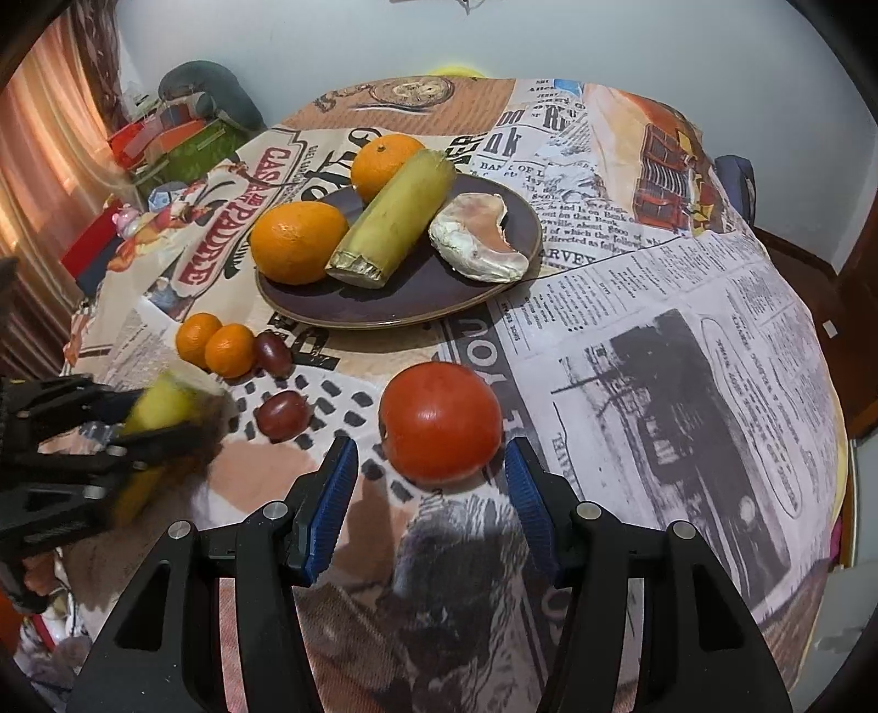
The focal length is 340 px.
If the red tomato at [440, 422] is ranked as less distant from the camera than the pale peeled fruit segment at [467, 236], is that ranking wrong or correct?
correct
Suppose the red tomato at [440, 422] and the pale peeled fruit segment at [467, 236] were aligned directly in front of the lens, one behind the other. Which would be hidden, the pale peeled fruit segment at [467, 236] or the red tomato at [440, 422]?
the pale peeled fruit segment
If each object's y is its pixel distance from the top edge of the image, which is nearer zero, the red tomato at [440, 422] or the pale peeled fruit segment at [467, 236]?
the pale peeled fruit segment
